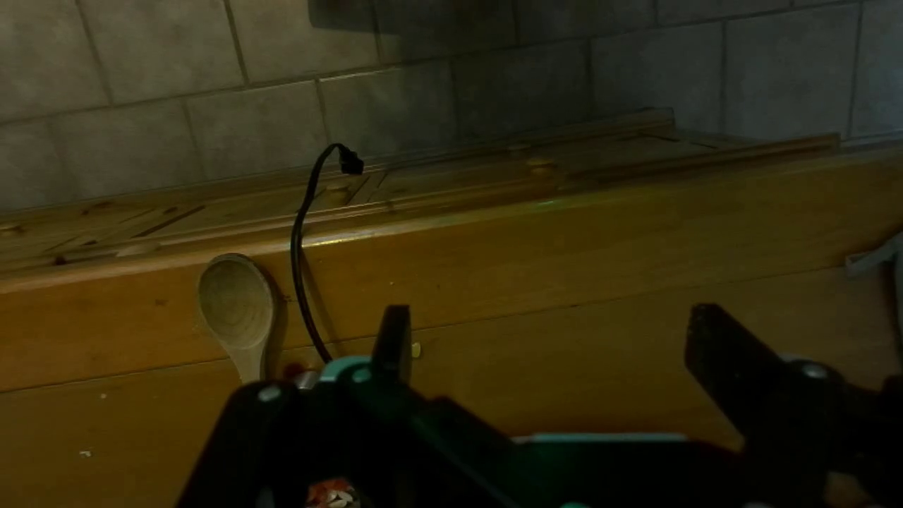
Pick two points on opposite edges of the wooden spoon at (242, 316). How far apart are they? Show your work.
True span ~ 5.1 cm
Edge pixels: (205, 325), (275, 309)
Span in the image = sqrt((275 - 205)**2 + (325 - 309)**2) = 72 px
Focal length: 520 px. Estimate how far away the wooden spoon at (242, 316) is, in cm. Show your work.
Depth = focal length * true span / span in the image = 520 * 5.1 / 72 = 36.8 cm
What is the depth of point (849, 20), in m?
0.727
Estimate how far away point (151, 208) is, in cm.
58.8
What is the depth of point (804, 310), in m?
0.414
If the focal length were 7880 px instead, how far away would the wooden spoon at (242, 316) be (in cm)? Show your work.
Depth = focal length * true span / span in the image = 7880 * 5.1 / 72 = 558.2 cm
